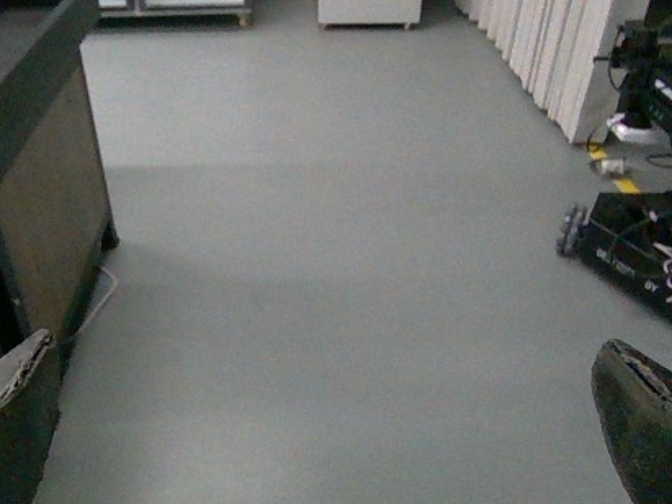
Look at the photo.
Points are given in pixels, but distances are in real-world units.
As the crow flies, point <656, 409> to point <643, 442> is 6 mm.
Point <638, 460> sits 94 mm from the camera.
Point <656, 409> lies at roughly 90 mm from the camera.
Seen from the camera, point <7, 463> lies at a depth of 80 mm.
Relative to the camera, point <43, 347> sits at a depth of 90 mm.
